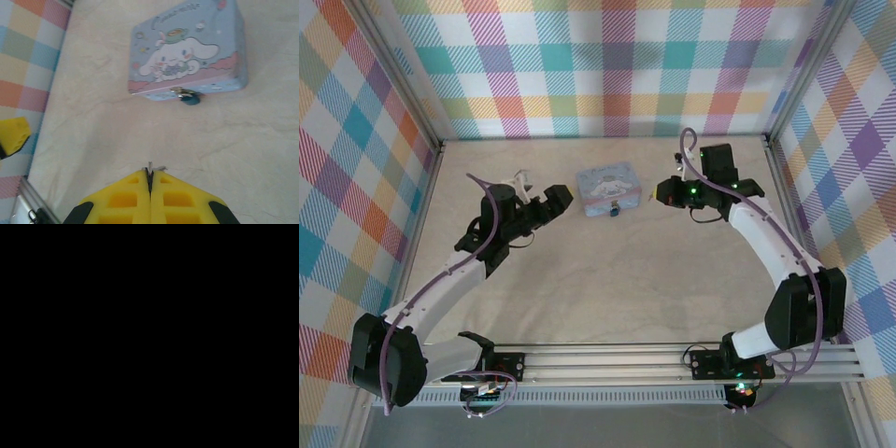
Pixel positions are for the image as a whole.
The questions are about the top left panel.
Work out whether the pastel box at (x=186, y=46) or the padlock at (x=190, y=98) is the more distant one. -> The padlock.
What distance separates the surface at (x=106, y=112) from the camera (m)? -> 0.458 metres.
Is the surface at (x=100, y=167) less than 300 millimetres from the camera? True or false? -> False.
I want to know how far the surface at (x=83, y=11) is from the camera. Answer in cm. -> 63.4 centimetres.
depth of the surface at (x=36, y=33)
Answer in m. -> 0.676 metres.
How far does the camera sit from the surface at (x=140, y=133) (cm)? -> 37.8 centimetres.
